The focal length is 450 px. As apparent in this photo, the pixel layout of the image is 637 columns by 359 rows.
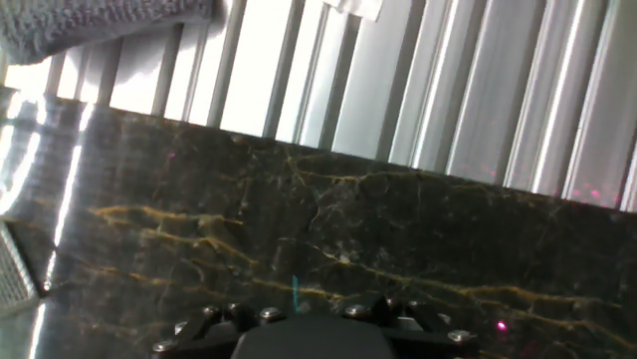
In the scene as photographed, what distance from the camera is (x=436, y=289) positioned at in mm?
305

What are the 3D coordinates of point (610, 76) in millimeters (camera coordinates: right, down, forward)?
(194, -66, 302)

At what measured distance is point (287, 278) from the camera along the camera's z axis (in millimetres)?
311

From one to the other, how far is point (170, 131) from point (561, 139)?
10.52 inches

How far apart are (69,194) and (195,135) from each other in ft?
0.327

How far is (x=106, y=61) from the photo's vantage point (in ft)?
1.048

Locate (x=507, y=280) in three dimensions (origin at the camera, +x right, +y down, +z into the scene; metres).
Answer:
(0.124, 0.071, 0.302)

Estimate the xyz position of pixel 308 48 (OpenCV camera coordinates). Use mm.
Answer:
(-9, -88, 313)

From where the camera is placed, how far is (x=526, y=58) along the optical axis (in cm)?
30.5

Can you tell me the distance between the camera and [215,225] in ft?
1.029

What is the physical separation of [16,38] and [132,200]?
121 millimetres

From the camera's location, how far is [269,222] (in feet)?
1.022

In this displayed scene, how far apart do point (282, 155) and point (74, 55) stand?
0.540ft

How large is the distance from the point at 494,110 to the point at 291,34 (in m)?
0.149

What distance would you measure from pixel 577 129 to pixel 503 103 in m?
0.052

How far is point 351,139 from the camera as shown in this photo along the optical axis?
31.1cm

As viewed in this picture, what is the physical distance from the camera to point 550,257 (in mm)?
301

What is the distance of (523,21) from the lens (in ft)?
1.001
